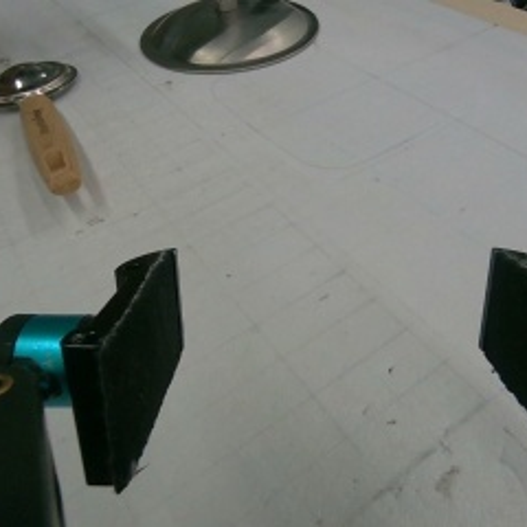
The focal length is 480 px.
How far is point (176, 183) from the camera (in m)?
0.264
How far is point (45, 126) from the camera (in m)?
0.276
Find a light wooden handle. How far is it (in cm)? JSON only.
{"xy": [51, 148], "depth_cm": 25.3}
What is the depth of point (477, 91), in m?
0.311
